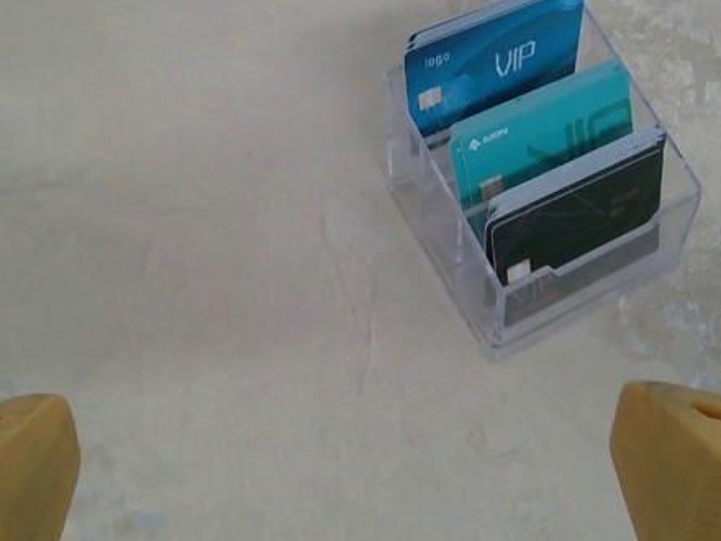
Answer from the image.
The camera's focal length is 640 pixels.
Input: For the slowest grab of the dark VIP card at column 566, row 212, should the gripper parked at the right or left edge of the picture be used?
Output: left
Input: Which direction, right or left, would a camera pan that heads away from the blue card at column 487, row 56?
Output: left
